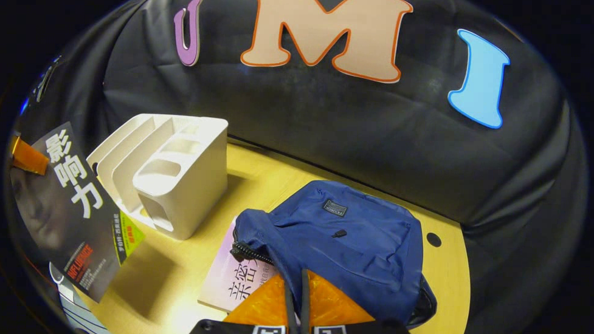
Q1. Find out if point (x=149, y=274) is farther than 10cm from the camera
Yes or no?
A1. Yes.

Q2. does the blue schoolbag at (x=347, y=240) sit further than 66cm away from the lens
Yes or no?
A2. No.

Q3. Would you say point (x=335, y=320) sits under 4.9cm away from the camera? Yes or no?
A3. No.

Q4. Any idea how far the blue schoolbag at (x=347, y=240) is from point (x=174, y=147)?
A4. Approximately 37.6cm.

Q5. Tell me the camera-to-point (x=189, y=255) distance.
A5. Approximately 25.3cm.

